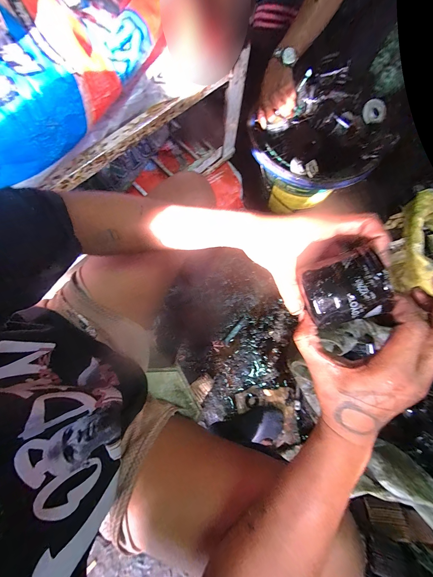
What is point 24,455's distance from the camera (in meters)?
0.208

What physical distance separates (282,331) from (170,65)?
2.570 feet

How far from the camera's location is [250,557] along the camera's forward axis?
0.210m

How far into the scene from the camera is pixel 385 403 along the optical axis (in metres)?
0.190

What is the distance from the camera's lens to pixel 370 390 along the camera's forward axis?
190 millimetres

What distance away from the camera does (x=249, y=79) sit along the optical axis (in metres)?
0.612

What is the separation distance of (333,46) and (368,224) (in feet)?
2.194

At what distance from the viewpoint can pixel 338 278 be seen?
0.671 ft

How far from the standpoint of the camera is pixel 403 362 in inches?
7.04

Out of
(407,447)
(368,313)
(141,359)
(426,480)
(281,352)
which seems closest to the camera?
(368,313)

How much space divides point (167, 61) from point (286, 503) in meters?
0.656

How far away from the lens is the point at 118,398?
313mm

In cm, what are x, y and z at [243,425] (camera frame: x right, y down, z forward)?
(8.4, 42.7, 72.9)

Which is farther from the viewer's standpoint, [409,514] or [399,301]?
[409,514]

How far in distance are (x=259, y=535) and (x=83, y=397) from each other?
0.723 ft

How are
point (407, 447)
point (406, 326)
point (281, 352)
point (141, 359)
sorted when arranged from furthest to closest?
point (281, 352) → point (407, 447) → point (141, 359) → point (406, 326)

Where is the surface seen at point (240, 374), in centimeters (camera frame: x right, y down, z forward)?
(8.3, 29.7, 81.1)

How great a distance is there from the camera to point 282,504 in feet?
0.719

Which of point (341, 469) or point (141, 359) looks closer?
point (341, 469)

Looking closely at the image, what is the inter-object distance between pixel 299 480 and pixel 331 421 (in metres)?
0.064

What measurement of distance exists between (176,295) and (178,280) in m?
0.061

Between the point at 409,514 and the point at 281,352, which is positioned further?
the point at 281,352

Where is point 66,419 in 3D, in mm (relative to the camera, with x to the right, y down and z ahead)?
(-154, 134, 239)
